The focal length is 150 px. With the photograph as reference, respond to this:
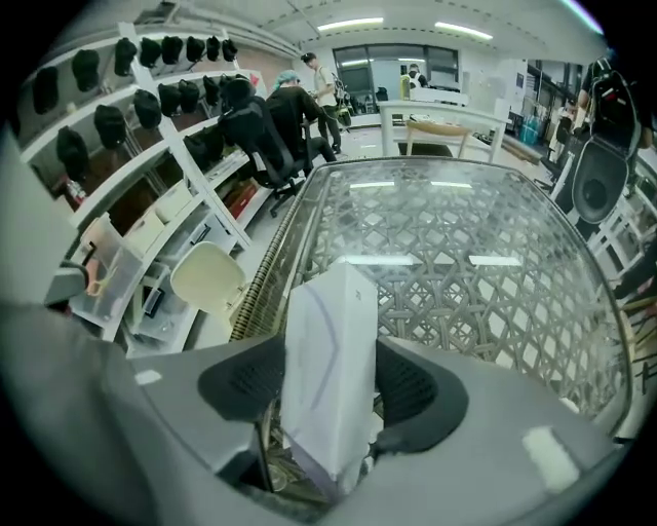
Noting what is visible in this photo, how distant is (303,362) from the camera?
7.9cm

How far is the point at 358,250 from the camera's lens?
0.197 m

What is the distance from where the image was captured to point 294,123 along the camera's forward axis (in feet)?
2.590

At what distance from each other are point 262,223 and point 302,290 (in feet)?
5.120

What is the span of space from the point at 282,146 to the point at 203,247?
0.939 m

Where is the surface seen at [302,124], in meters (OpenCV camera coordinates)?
(-0.198, -0.916, 0.833)

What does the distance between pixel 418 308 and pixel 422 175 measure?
11.40 inches

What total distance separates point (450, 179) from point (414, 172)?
7.9 centimetres

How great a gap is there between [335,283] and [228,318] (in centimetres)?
53.8

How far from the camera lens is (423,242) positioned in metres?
0.183

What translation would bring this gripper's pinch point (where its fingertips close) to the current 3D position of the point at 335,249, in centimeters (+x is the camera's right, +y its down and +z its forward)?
(1.2, -6.8, 9.9)

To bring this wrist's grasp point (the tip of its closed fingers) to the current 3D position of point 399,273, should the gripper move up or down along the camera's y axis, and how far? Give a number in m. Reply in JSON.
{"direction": "up", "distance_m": 0.038}

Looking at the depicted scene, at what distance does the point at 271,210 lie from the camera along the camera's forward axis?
1.457 meters

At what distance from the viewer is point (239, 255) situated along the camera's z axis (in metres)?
1.240

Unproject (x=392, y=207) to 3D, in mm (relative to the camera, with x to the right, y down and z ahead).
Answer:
(100, -87, 235)

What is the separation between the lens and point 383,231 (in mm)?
207

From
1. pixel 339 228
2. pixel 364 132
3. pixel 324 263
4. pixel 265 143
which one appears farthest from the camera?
pixel 364 132

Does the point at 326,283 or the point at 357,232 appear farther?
the point at 357,232

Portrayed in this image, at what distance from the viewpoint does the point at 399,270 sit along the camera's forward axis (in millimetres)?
167

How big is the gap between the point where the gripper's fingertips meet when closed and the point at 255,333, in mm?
93

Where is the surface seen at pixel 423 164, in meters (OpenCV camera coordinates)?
(0.218, -0.227, 0.299)

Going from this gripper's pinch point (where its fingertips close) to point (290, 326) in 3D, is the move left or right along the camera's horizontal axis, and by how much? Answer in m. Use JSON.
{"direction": "left", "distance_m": 0.021}

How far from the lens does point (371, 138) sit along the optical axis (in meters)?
2.718

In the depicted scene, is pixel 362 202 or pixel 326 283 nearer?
pixel 326 283

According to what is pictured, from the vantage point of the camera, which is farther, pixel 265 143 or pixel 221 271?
pixel 265 143

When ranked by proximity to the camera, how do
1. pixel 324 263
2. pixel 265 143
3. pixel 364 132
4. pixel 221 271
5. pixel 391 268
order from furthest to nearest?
pixel 364 132 > pixel 265 143 > pixel 221 271 > pixel 324 263 > pixel 391 268

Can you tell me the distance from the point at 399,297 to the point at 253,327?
6.37 inches
